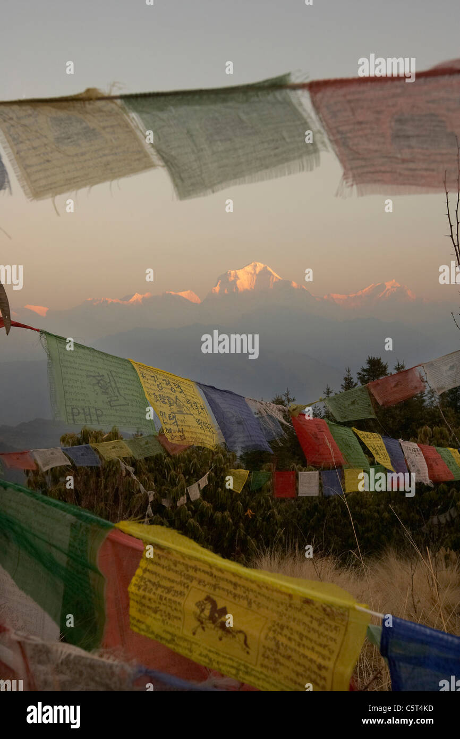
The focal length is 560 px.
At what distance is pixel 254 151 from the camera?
2.74 m

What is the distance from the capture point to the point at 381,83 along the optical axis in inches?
101

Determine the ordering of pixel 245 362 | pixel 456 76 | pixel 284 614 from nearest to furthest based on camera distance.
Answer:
1. pixel 284 614
2. pixel 456 76
3. pixel 245 362

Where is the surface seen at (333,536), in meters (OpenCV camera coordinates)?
(1.82, 2.95, 9.96)

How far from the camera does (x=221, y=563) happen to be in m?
2.07

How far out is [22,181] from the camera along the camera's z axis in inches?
108

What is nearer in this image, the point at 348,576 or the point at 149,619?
the point at 149,619

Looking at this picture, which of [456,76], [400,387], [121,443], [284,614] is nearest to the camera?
[284,614]

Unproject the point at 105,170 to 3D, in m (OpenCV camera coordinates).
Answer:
(-0.61, -0.97, 2.75)

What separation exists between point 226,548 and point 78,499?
2512 millimetres

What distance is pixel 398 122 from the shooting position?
2615mm

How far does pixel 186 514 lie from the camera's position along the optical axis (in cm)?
894

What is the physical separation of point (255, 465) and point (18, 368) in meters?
43.9

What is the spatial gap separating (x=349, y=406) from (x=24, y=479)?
5808mm

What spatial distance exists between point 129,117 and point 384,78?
1.19 metres

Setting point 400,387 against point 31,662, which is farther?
point 400,387

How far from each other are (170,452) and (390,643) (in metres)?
4.80

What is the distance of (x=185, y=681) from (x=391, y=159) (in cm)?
242

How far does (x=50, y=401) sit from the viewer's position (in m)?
3.16

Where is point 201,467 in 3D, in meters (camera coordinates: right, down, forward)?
(-0.50, 1.72, 9.92)

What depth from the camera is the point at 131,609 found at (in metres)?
2.26

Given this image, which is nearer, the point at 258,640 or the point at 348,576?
the point at 258,640
